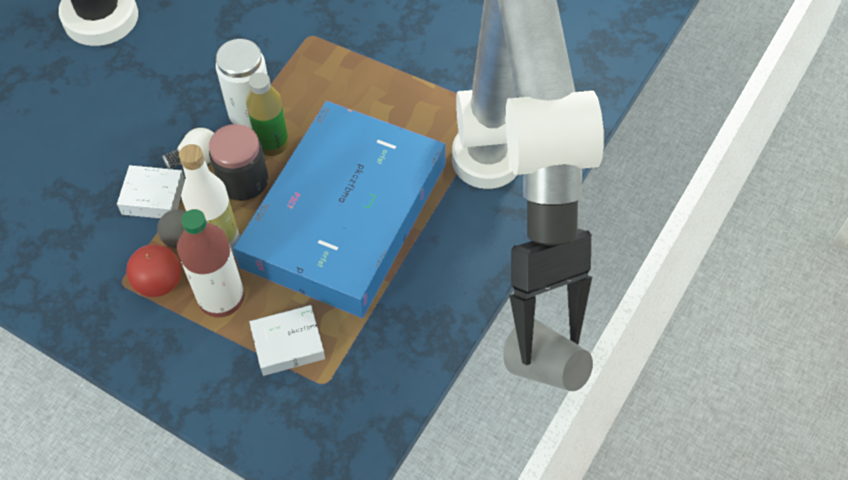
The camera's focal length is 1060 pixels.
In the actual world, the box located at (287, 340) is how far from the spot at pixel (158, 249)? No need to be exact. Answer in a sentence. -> It's about 0.2 m.
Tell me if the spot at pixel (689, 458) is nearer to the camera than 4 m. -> yes
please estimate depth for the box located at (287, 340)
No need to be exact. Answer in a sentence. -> It's roughly 1.5 m from the lens.
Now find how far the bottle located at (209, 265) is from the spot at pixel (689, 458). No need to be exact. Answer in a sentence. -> It's about 1.2 m.
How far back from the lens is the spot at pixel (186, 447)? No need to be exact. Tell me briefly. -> 2.1 m.
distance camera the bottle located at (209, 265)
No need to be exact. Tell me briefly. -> 1.4 m from the camera.
